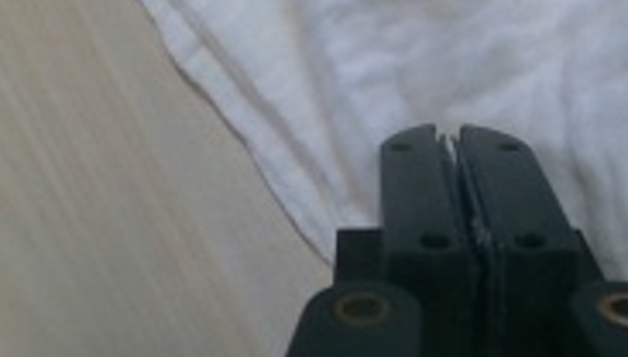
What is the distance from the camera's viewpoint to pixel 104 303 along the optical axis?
129mm

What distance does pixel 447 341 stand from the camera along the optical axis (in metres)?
0.08

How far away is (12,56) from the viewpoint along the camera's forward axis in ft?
0.52

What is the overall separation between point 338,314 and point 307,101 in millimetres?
49

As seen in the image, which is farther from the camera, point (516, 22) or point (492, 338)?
point (516, 22)

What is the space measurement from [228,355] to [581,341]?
0.217 ft

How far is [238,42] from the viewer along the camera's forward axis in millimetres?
122

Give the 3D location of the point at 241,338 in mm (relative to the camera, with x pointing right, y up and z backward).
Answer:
(-11, -25, -118)

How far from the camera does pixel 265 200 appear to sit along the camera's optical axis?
0.383ft

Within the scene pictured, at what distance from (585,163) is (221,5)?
0.07 meters

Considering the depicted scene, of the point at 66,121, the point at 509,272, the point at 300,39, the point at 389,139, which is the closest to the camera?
the point at 509,272

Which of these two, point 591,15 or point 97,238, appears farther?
point 97,238

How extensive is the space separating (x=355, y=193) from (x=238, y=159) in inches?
1.09

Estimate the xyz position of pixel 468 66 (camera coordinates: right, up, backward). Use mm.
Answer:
(22, 16, -104)

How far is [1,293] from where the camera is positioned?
136 mm

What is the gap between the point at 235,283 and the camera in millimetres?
122

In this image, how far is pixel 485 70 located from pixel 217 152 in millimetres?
48

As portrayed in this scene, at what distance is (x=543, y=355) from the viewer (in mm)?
74

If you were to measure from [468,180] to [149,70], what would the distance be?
0.08 metres

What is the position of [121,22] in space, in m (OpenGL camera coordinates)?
(-0.037, 0.031, -0.149)

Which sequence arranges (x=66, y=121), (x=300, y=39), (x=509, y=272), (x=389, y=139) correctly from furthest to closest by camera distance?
(x=66, y=121) > (x=300, y=39) > (x=389, y=139) > (x=509, y=272)

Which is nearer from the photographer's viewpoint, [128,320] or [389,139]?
[389,139]

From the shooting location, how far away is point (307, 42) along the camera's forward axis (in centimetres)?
11.7
